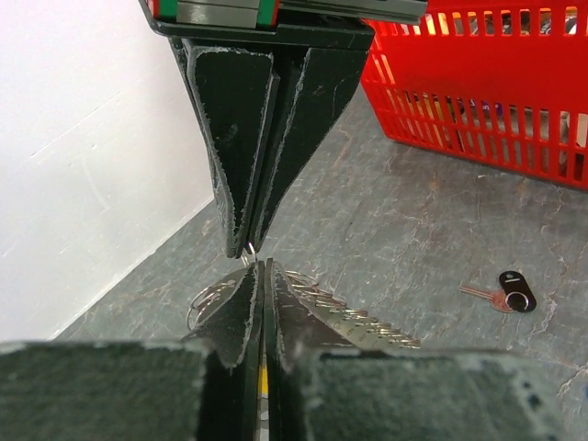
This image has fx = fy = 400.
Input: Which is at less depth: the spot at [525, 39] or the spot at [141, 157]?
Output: the spot at [525, 39]
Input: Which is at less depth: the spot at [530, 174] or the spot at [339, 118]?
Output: the spot at [530, 174]
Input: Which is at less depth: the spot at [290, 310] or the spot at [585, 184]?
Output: the spot at [290, 310]
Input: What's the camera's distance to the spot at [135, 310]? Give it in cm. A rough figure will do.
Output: approx. 58 cm
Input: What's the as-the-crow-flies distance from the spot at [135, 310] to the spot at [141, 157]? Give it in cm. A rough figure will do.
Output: approx. 24 cm
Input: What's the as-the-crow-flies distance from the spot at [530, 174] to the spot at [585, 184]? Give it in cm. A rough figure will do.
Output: approx. 6 cm
